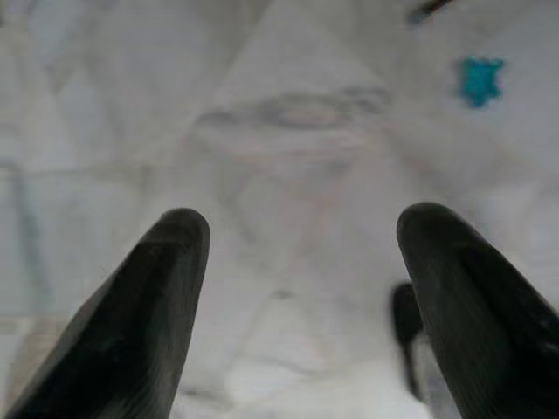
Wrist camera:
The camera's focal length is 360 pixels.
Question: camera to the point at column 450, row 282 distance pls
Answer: Approx. 7.3 centimetres

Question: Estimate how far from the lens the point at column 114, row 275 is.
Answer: Approx. 6.6 centimetres

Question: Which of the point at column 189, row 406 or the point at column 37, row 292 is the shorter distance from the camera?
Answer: The point at column 189, row 406

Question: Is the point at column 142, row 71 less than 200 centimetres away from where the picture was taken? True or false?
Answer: True

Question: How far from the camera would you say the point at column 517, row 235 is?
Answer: Approx. 59.3 centimetres

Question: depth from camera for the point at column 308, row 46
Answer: Approx. 72.2 centimetres

